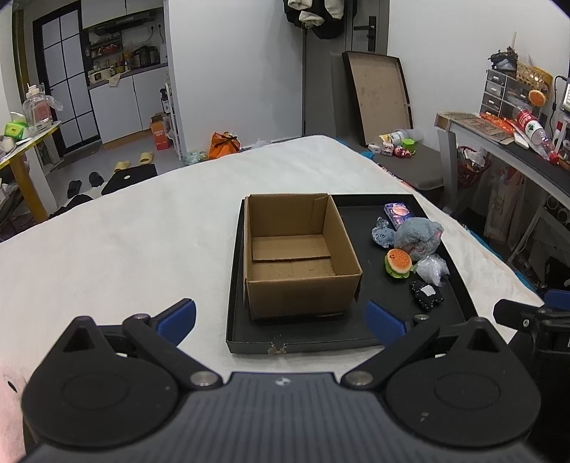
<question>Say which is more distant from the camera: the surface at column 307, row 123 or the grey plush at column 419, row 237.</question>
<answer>surface at column 307, row 123</answer>
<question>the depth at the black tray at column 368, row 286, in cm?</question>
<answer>42.7</answer>
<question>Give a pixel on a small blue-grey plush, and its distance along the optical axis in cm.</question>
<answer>column 383, row 233, 49.1 cm</answer>
